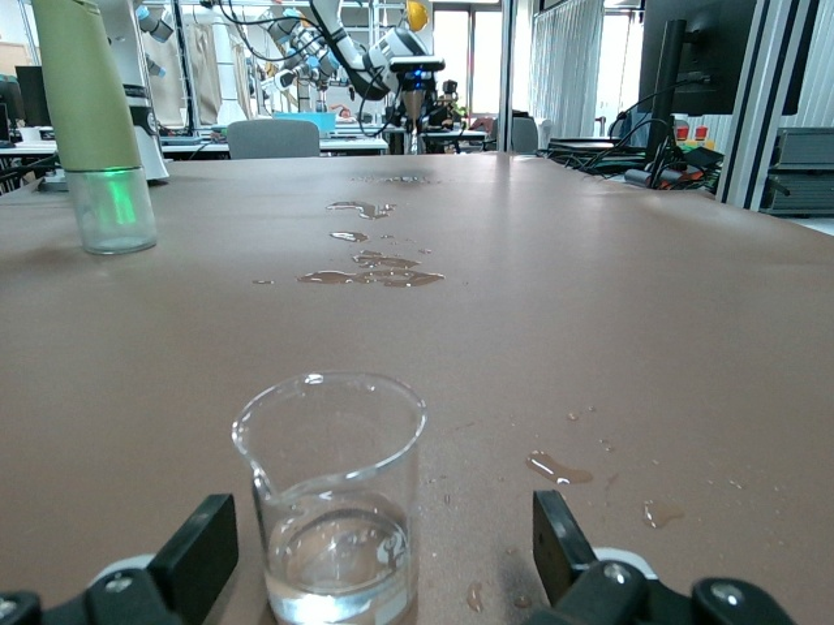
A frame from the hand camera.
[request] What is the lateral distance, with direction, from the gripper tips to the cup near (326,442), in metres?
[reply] left: 0.017 metres
